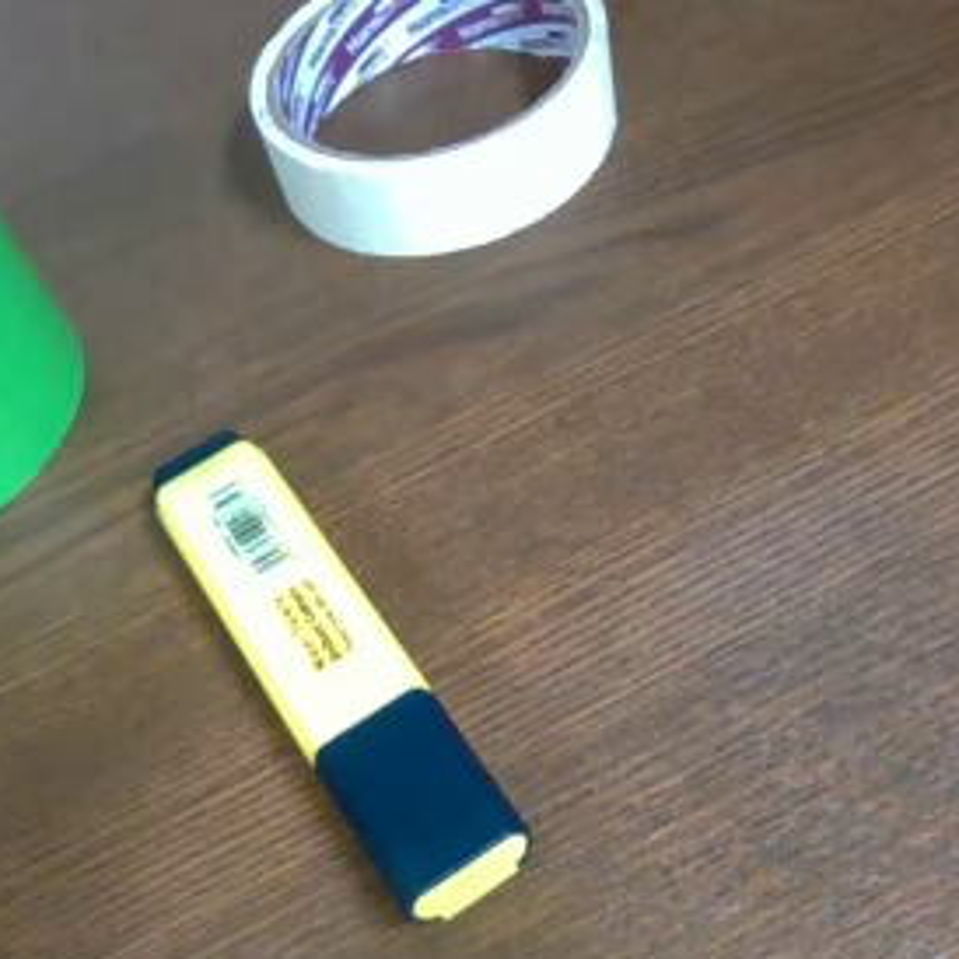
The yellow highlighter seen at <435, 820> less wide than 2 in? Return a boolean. true
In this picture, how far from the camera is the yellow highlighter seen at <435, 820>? 0.187 m
